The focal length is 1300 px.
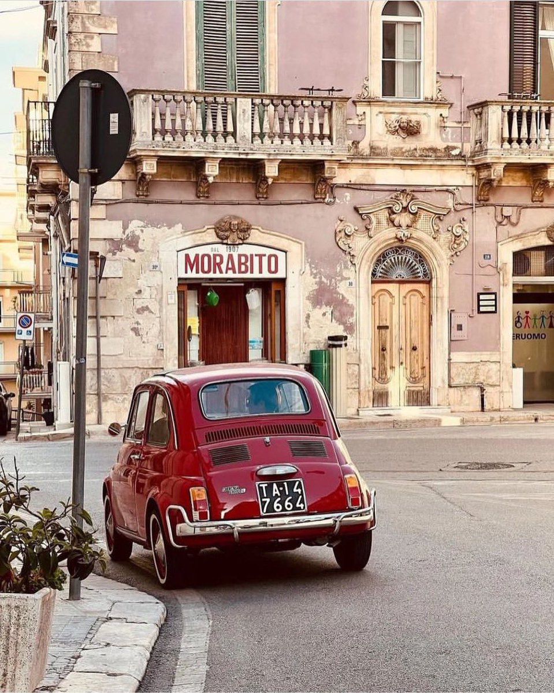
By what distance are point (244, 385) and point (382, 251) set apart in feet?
57.6

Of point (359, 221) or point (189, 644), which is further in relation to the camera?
point (359, 221)

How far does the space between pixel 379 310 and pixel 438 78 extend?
501cm

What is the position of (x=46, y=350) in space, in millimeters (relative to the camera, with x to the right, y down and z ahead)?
(-8790, 165, 49750)

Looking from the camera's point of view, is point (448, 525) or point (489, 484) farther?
point (489, 484)

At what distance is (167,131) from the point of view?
83.3 ft

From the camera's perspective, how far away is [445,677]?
641 cm

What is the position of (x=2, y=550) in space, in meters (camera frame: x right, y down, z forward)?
(-1.25, 0.93, 5.96)

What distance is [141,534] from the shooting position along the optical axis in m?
9.97

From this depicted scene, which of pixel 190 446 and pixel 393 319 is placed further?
pixel 393 319

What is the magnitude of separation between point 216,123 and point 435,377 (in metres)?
7.03

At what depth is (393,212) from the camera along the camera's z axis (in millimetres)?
27047

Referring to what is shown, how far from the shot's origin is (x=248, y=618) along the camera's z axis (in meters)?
8.18

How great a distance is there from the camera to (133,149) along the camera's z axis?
25.3m

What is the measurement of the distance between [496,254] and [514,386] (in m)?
2.85

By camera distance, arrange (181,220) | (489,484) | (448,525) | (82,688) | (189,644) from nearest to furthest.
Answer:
(82,688)
(189,644)
(448,525)
(489,484)
(181,220)

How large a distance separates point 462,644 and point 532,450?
1289cm

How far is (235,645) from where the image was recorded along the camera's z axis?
24.3 feet

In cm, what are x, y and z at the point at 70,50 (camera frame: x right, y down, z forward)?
(-407, -583, 2569)

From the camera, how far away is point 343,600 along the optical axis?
8.66 meters

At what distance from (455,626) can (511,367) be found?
20.8 meters

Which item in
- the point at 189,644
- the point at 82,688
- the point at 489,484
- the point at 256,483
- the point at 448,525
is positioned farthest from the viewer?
the point at 489,484

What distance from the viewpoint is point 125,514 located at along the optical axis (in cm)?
1050
